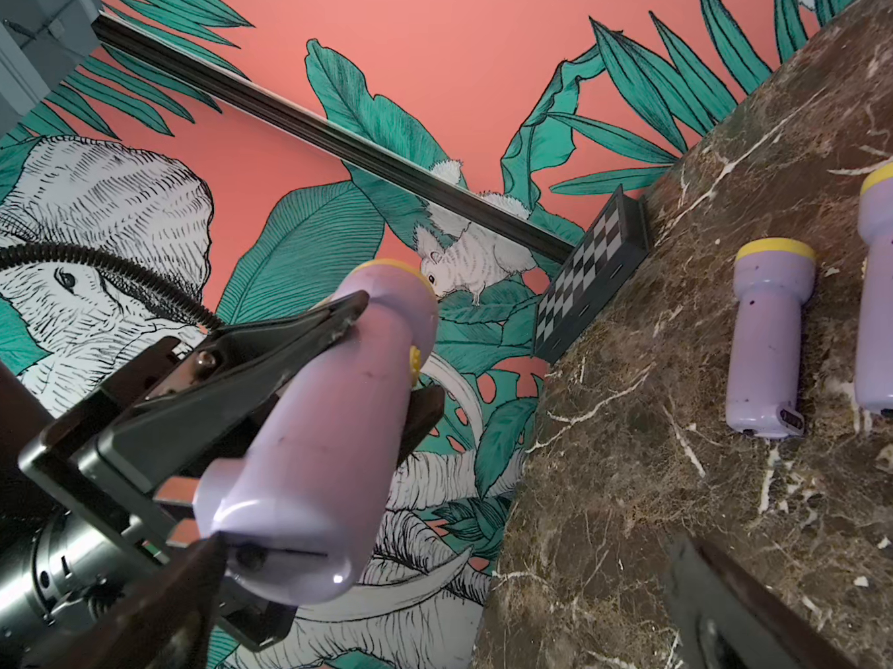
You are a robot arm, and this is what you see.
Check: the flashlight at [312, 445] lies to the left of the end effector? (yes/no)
Yes.

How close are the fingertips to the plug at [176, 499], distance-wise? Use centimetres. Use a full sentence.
The plug at [176, 499] is located 8.9 centimetres from the end effector's fingertips.

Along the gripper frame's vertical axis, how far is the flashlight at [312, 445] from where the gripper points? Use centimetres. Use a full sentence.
Looking through the wrist camera, the vertical separation between the gripper's forward line and the flashlight at [312, 445] is 1.5 centimetres up.

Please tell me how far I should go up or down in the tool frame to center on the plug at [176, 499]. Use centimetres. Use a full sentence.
The up/down move of the end effector in its own frame that lines it up with the plug at [176, 499] is 2.0 centimetres down.

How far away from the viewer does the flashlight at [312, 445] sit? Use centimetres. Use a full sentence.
The camera sees the flashlight at [312, 445] at a depth of 10.2 centimetres.

